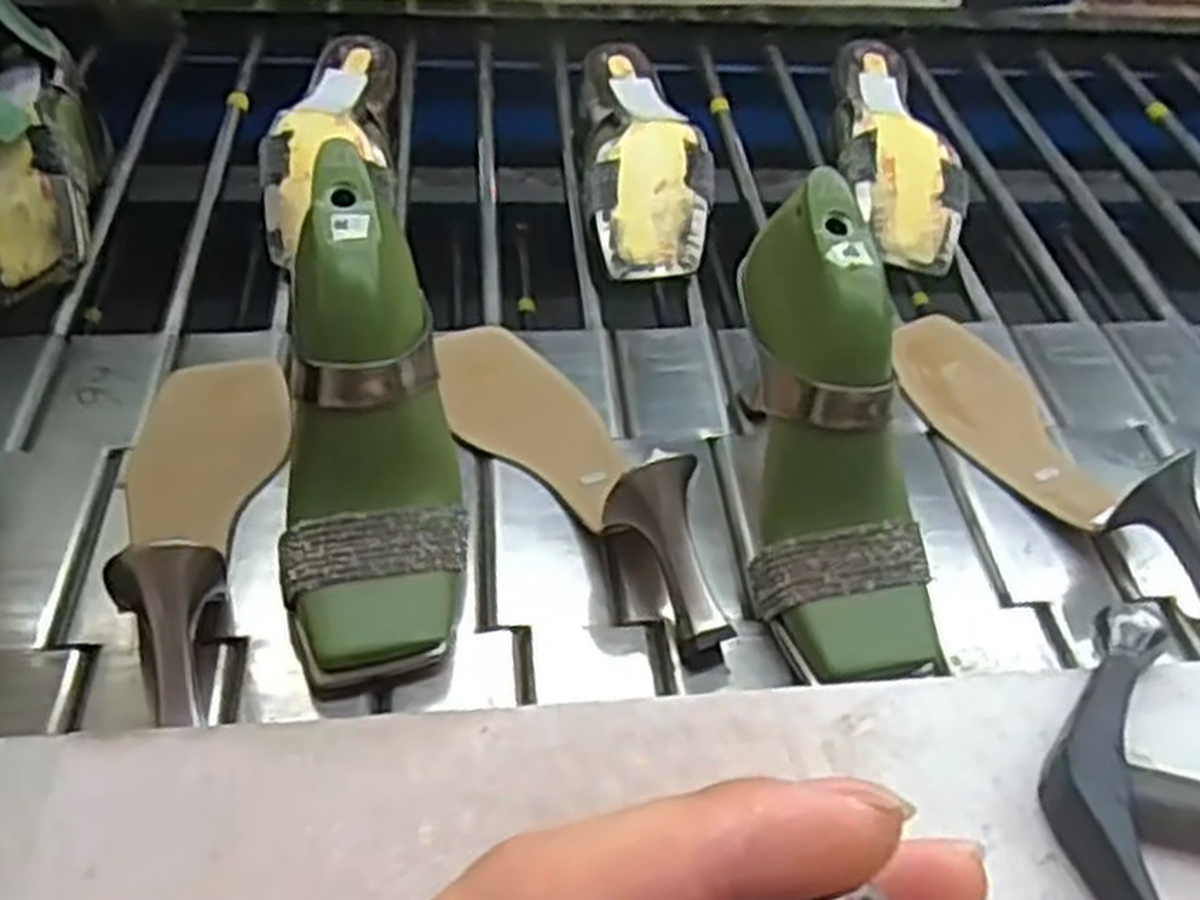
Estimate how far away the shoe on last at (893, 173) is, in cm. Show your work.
Opposite edges: (840, 48), (949, 269)
True span ≈ 17.9 cm
Apparent span = √((949 − 840)² + (269 − 48)²) = 246 px
Focal length ≈ 1110 px
Depth = focal length × true span / apparent span = 1110 × 17.9 / 246 = 80.8 cm
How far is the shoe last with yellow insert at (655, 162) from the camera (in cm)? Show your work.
Opposite edges: (632, 44), (644, 280)
True span ≈ 16.6 cm
Apparent span = √((644 − 632)² + (280 − 44)²) = 236 px
Depth = focal length × true span / apparent span = 1110 × 16.6 / 236 = 78.1 cm
